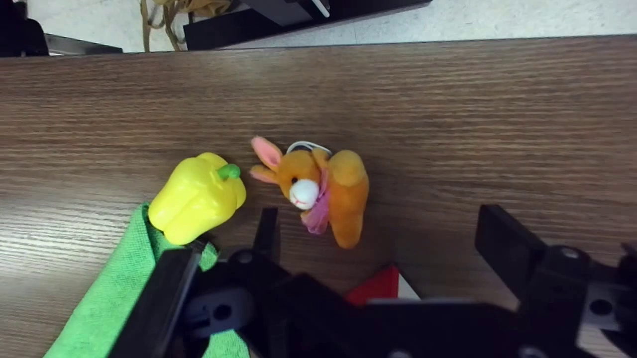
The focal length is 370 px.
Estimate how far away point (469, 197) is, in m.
0.227
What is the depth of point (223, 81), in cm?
24.4
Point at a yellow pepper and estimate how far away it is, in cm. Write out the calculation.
Position in the image: (194, 199)
Edges: (162, 232), (231, 164)
Span in pixels = √((231 − 162)² + (232 − 164)²) = 97 px
True span ≈ 6.5 cm
Depth = focal length × true span / span in pixels = 370 × 6.5 / 97 = 24.8 cm
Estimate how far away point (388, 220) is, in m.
0.242
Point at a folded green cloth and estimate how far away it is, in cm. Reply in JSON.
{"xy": [100, 309], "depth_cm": 30.1}
